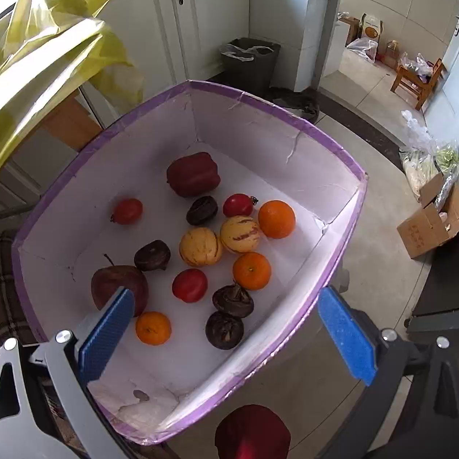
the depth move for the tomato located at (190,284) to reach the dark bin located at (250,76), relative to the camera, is farther
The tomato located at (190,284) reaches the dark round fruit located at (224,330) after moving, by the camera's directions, 3 cm right, 4 cm down and 2 cm back.
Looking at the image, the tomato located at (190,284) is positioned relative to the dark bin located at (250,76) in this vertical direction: down.
